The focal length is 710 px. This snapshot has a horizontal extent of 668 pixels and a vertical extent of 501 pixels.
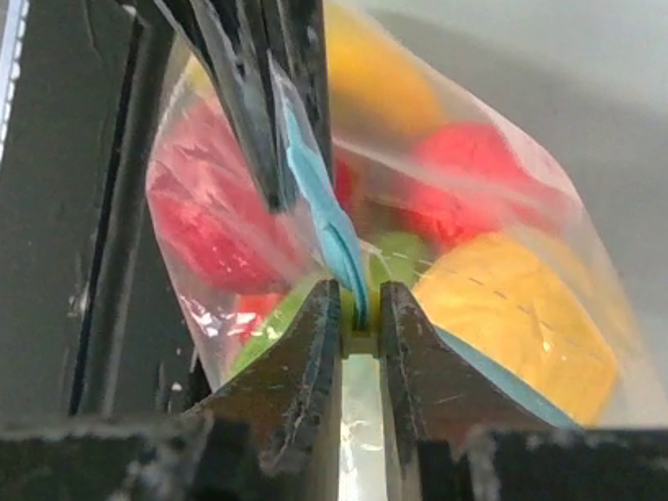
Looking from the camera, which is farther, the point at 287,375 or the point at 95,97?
the point at 95,97

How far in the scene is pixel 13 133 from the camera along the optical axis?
36.7cm

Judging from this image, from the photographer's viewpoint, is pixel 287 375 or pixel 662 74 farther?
pixel 662 74

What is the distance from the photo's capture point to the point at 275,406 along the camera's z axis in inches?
3.25

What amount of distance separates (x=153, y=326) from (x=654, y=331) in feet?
0.82

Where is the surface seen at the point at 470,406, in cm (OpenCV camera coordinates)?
(1.6, 1.8, 8.1)

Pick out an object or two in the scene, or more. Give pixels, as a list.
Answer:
- light-blue zipper (318, 192)

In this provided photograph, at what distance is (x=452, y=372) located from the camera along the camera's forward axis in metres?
0.09

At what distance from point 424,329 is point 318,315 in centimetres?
1.9

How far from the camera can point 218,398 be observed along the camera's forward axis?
87mm

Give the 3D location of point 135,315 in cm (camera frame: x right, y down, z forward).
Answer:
(-10.1, 3.3, 36.7)

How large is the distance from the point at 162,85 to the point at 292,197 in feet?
0.85

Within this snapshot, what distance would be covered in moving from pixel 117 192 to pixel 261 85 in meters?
0.28

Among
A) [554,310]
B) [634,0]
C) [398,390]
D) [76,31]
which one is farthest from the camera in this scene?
[76,31]

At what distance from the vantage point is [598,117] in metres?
0.34

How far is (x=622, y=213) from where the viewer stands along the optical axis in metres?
0.34

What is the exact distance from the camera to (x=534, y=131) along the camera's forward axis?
1.118 ft

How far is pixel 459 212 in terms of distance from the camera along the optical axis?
0.799 feet
